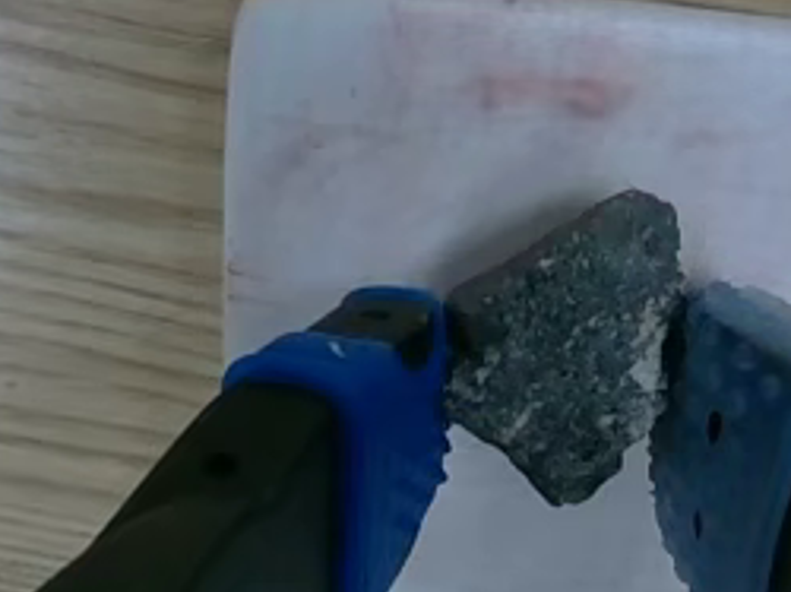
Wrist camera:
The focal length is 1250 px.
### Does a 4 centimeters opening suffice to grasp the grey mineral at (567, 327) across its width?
Yes

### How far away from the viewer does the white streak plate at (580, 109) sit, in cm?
11.3 centimeters

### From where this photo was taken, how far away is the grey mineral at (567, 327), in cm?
12.9 centimeters

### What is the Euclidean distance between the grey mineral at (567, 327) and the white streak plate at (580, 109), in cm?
2.5 centimeters

